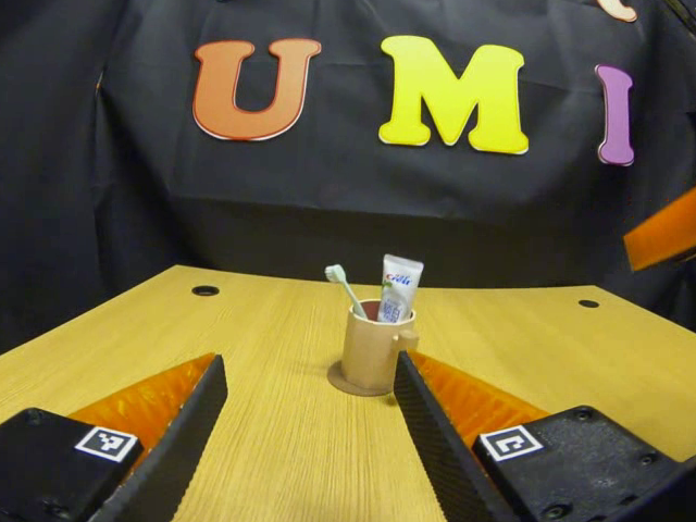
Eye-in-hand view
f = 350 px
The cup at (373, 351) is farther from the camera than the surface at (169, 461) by 268 millimetres.
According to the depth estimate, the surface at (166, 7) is 533 millimetres from the camera.
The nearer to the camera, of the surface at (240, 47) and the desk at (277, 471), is the desk at (277, 471).
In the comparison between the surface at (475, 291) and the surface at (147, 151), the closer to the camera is the surface at (147, 151).
